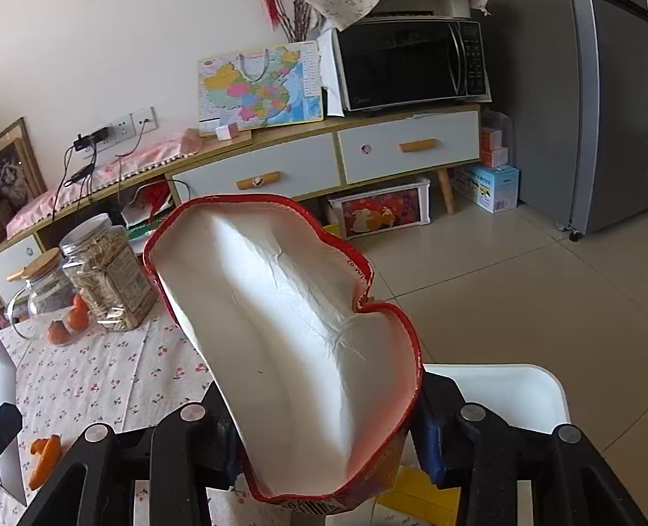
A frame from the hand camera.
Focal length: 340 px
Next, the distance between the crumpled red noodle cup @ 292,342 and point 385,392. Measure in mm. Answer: 28 millimetres.
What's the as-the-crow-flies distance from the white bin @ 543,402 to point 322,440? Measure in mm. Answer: 336 millimetres.
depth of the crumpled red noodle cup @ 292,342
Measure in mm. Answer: 89 millimetres.
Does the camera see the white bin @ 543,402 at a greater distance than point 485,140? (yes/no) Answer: No.
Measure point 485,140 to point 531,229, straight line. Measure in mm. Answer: 344 millimetres.
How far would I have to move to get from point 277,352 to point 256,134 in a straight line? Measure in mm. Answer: 974 millimetres.
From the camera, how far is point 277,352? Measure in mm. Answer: 89 millimetres.
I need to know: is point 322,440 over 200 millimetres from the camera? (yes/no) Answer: No.
